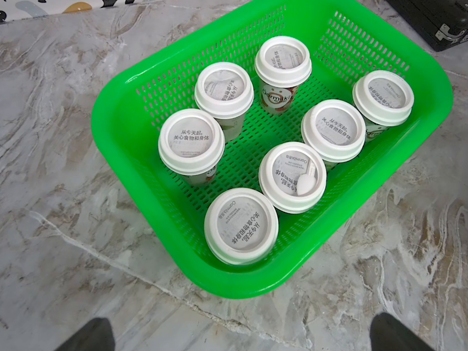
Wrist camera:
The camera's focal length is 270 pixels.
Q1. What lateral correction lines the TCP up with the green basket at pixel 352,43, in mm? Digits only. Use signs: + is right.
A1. 162

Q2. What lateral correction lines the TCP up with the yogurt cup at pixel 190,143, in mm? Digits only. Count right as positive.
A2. -54

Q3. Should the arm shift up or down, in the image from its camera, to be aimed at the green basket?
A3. up

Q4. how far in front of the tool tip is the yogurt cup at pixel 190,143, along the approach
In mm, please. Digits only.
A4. 213

